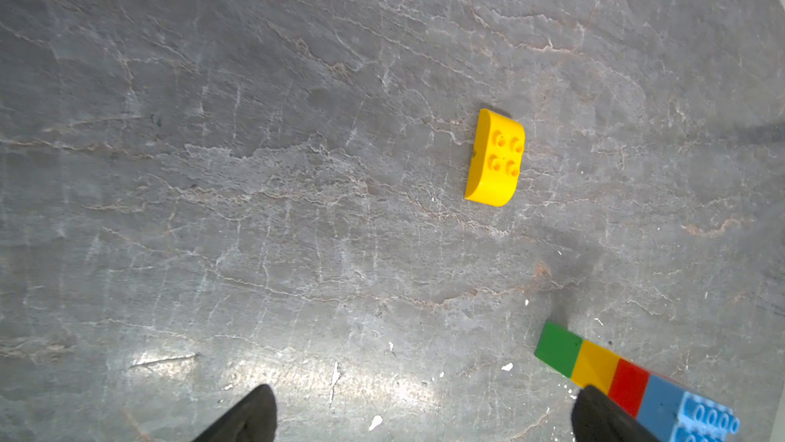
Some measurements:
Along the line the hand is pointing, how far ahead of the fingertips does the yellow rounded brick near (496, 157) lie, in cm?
That'd be 14.8 cm.
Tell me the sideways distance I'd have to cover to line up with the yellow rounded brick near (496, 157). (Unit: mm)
It comes to 48 mm right.
